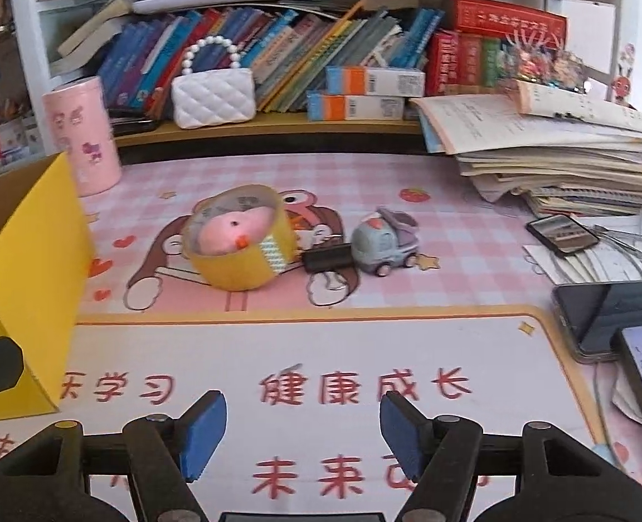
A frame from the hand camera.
1. Point (541, 54) and point (529, 190): which of them is farther from the lens? Tell me briefly.
I'd go with point (541, 54).
2. Which is the more distant of point (38, 352) and point (171, 275)? Tell me briefly.
Probably point (171, 275).
3. From the camera's viewpoint, is point (286, 254) closer in than point (392, 186)?
yes
4. So how far away from us is point (270, 266) in this picture? Tell me briefly.
32.8 cm from the camera.
